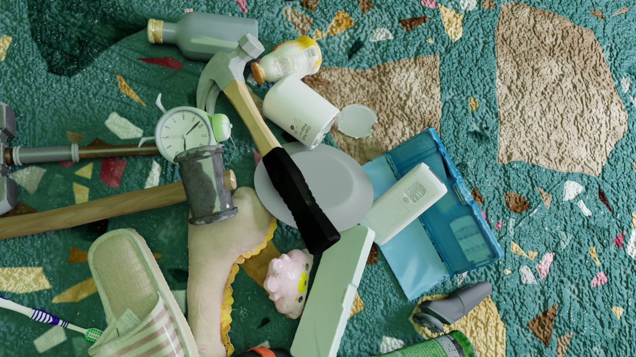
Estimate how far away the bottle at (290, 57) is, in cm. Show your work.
Edge pixels: (252, 73), (320, 50)
True size ≈ 11.3 cm
Size in pixels = √((320 − 252)² + (73 − 50)²) = 72 px
Focal length ≈ 460 px
Distance = focal length × true size / size in pixels = 460 × 11.3 / 72 = 72.2 cm
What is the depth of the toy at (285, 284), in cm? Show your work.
Edge pixels: (304, 248), (291, 318)
True size ≈ 10.0 cm
Size in pixels = √((304 − 291)² + (318 − 248)²) = 71 px
Distance = focal length × true size / size in pixels = 460 × 10.0 / 71 = 64.8 cm
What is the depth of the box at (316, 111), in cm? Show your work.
Edge pixels: (268, 90), (370, 134)
True size ≈ 17.1 cm
Size in pixels = √((370 − 268)² + (134 − 90)²) = 111 px
Distance = focal length × true size / size in pixels = 460 × 17.1 / 111 = 70.9 cm
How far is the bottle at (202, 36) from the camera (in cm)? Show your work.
Edge pixels: (147, 36), (258, 36)
True size ≈ 17.0 cm
Size in pixels = 258 − 147 = 111 px
Distance = focal length × true size / size in pixels = 460 × 17.0 / 111 = 70.5 cm
